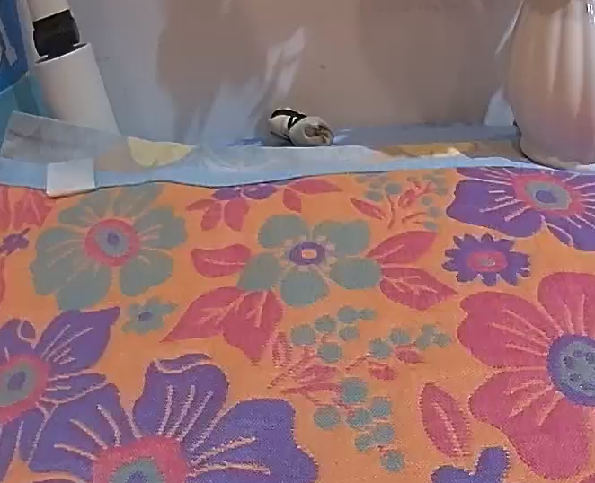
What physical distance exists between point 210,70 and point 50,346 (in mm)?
274

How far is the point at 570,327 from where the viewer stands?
197mm

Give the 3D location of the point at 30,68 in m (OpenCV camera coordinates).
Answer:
(-0.231, -0.161, 0.430)

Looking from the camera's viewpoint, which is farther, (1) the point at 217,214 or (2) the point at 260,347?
(1) the point at 217,214

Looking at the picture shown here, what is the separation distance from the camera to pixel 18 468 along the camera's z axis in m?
0.176

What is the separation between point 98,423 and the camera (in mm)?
190

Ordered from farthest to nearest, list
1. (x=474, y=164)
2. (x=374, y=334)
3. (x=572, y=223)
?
(x=474, y=164), (x=572, y=223), (x=374, y=334)

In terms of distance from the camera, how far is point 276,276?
0.253 m

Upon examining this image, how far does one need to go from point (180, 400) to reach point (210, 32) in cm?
31.9

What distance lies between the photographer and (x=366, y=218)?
0.287 m

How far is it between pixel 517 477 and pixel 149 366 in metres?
0.145

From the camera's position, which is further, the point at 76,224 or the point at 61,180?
the point at 61,180

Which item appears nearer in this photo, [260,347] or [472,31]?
[260,347]

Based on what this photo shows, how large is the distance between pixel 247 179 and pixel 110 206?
3.44 inches

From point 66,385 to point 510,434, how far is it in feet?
0.572

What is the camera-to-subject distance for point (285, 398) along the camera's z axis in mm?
188

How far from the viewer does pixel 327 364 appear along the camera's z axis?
20.0 cm

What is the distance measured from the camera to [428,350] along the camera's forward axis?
0.198 metres

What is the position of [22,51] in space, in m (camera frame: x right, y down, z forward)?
(-0.236, -0.175, 0.419)

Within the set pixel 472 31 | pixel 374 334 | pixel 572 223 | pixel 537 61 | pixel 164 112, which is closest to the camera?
pixel 374 334

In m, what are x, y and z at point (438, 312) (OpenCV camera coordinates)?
(0.056, 0.028, 0.216)

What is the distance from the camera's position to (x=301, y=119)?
404mm

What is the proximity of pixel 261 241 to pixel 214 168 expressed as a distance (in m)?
0.109
